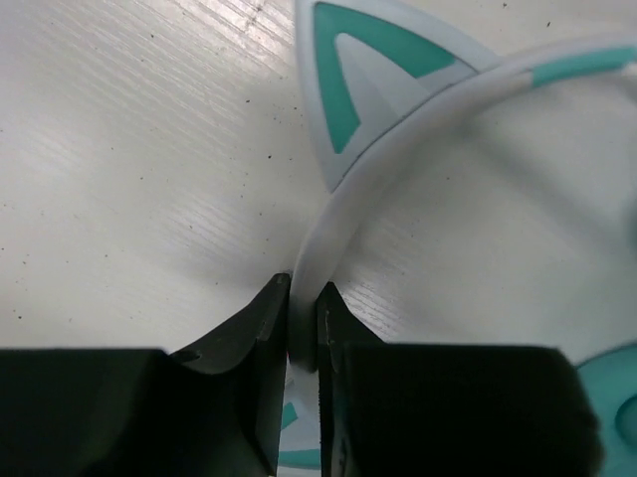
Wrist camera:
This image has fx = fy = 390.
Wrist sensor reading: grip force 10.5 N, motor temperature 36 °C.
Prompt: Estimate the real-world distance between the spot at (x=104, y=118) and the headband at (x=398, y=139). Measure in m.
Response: 0.095

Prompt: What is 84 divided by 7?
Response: 12

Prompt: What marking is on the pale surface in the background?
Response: It has small dark specks scattered across it.

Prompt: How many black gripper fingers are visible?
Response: Two black gripper fingers are visible.

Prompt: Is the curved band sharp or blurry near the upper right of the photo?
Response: Blurry

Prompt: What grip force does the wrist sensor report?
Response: 10.5 N

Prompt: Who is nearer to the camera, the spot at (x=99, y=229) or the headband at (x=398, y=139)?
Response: headband at (x=398, y=139)

